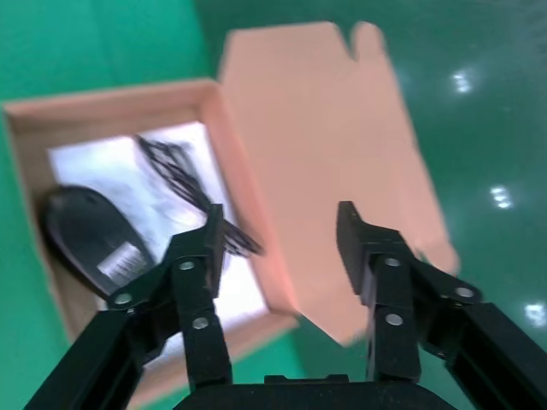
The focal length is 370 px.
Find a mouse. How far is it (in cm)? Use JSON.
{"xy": [93, 240], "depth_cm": 31.2}
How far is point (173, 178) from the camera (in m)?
0.390
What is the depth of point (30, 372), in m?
0.299
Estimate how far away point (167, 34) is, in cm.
41.9
